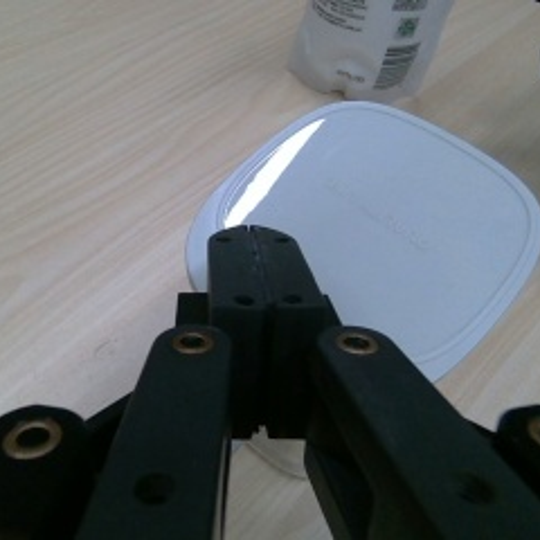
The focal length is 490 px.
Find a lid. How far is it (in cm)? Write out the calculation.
Position in the image: (412, 219)
Endpoints: (233, 175), (521, 285)
Size in the image = √((521 - 233)² + (285 - 175)²) = 308 px
Actual size ≈ 7.8 cm
Distance from the camera = focal length · actual size / size in the image = 490 · 7.8 / 308 = 12.4 cm
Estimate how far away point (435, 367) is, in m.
0.10
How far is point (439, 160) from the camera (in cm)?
12.9
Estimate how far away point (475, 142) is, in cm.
32.7
